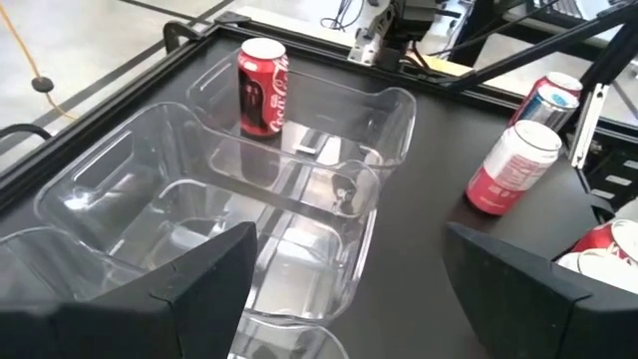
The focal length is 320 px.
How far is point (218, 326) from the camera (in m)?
0.077
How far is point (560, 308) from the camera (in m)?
0.060
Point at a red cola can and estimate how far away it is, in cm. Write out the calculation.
Position in the image: (262, 59)
Edges: (239, 88), (286, 88)
Apparent size = 286 - 239 = 47 px
Physical size ≈ 6.3 cm
Depth = focal length * physical size / apparent size = 320 * 6.3 / 47 = 42.9 cm
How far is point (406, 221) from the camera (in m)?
0.414
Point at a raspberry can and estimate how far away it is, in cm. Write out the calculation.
Position in the image: (523, 154)
Edges: (475, 206), (547, 127)
Apparent size = sqrt((547 - 475)^2 + (206 - 127)^2) = 107 px
Physical size ≈ 13.0 cm
Depth = focal length * physical size / apparent size = 320 * 13.0 / 107 = 38.9 cm
